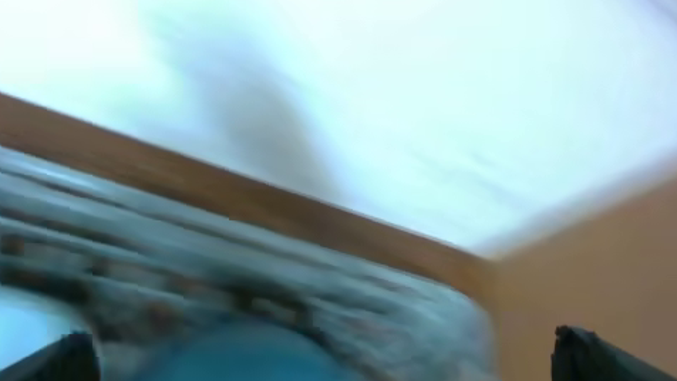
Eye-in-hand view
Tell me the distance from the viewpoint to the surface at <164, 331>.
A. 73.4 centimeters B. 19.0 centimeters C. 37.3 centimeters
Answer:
C
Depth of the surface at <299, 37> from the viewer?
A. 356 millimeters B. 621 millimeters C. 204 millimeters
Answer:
A
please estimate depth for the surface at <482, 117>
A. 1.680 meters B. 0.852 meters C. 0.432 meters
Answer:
C
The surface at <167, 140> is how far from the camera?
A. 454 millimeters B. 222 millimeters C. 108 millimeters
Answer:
A
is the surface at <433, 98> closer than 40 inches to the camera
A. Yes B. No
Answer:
A
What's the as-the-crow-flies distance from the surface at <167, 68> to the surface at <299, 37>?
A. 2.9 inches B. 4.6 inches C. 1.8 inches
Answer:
B
